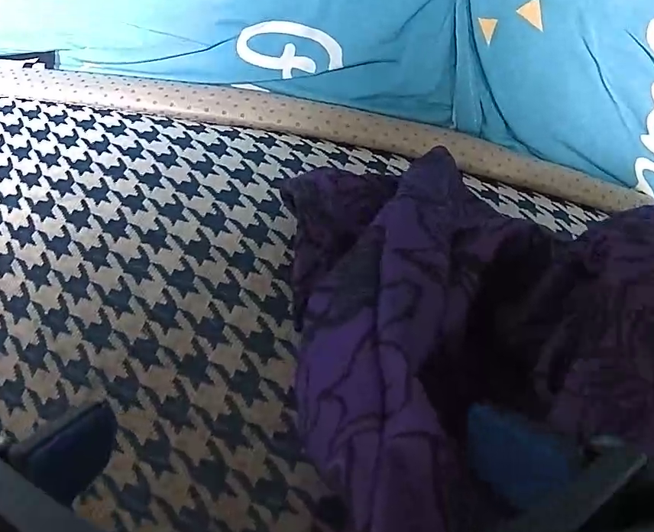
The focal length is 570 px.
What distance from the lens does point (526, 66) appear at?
35.4cm

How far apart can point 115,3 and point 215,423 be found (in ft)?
1.06

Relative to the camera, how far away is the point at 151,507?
19.7 centimetres

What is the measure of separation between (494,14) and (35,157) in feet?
1.04

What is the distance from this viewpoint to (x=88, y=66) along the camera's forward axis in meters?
0.40

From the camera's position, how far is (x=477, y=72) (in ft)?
1.19

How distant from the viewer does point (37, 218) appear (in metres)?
0.29

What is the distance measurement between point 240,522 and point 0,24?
437 millimetres

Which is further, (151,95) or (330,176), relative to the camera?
(151,95)

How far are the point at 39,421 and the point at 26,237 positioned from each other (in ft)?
0.38

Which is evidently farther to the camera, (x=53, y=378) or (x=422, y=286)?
(x=53, y=378)

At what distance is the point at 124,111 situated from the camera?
1.245ft

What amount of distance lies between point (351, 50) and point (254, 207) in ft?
0.46

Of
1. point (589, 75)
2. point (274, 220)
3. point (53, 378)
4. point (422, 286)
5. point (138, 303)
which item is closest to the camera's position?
point (422, 286)

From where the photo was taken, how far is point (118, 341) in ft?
0.81

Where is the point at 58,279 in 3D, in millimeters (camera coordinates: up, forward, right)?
(-6, 267, -136)

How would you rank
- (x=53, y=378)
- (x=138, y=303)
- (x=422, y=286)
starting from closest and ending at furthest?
(x=422, y=286) < (x=53, y=378) < (x=138, y=303)

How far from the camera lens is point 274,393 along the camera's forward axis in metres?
0.24

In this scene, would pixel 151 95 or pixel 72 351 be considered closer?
pixel 72 351

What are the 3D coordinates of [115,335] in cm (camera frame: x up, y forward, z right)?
(-3.2, 24.9, -9.7)

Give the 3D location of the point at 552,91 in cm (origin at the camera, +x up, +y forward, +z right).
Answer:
(12.0, 35.8, 15.5)

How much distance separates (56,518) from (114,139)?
32.2 centimetres

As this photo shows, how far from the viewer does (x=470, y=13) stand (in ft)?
1.13
